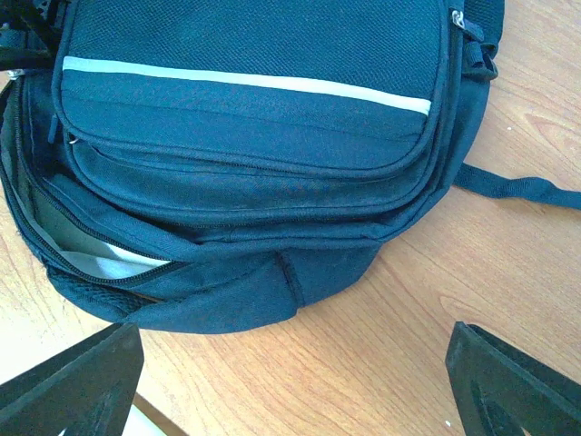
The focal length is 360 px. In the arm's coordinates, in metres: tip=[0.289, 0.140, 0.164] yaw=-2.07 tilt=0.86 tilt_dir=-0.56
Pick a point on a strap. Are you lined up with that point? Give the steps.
Strap: pixel (536, 190)
Going straight down, the gripper lands at: (279, 358)
Offset right in the image: about 0.200 m
Offset up in the image: about 0.125 m
Image right, in the arm's axes = (cos(yaw), sin(yaw)) = (cos(-2.07), sin(-2.07)) = (-0.479, -0.878)
Image up, in the arm's axes = (-sin(yaw), cos(yaw)) = (0.878, -0.479)
Move = offset right * image right + offset up * image up = 0.200 * (-0.479, -0.878) + 0.125 * (0.878, -0.479) = (0.014, -0.235) m
Target = tip + move = (0.289, 0.140) + (0.014, -0.235) = (0.303, -0.095) m
Distance to move = sqrt(0.014^2 + (-0.235)^2) = 0.235 m
Lined up (within 0.02 m)? 0.235 >= 0.02, so no
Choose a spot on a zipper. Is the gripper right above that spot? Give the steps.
Zipper: pixel (53, 202)
Going straight down, the gripper lands at: (279, 358)
Offset right in the image: about -0.142 m
Offset up in the image: about 0.084 m
Image right, in the arm's axes = (cos(yaw), sin(yaw)) = (cos(-2.07), sin(-2.07)) = (-0.479, -0.878)
Image up, in the arm's axes = (-sin(yaw), cos(yaw)) = (0.878, -0.479)
Move = offset right * image right + offset up * image up = -0.142 * (-0.479, -0.878) + 0.084 * (0.878, -0.479) = (0.142, 0.084) m
Target = tip + move = (0.289, 0.140) + (0.142, 0.084) = (0.431, 0.224) m
Distance to move = sqrt(0.142^2 + 0.084^2) = 0.165 m
Lined up (within 0.02 m)? 0.165 >= 0.02, so no
